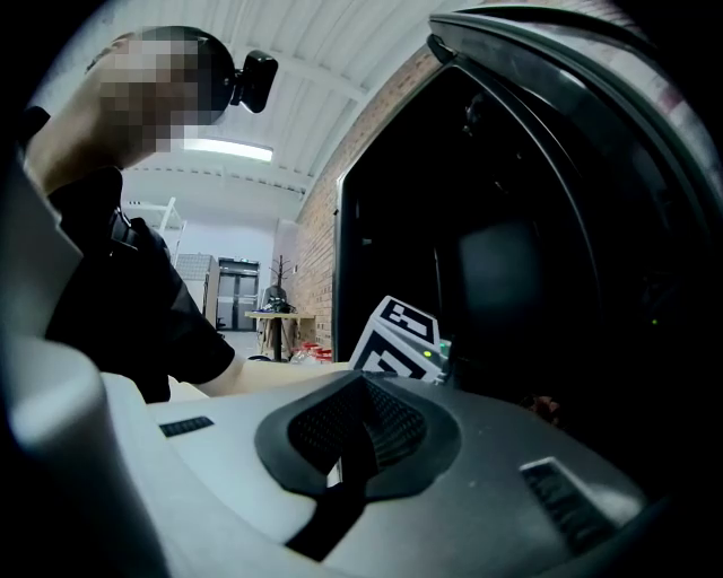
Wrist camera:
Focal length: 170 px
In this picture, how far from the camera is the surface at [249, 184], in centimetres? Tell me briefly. The z-distance from the camera to the surface at [249, 184] is 224.1 centimetres.
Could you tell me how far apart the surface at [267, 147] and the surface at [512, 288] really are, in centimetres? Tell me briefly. Going straight from the surface at [267, 147] to the surface at [512, 288] covers 234.1 centimetres.
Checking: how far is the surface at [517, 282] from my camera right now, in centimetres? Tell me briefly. From where the picture was taken, the surface at [517, 282] is about 30.1 centimetres away.
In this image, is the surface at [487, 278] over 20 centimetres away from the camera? Yes
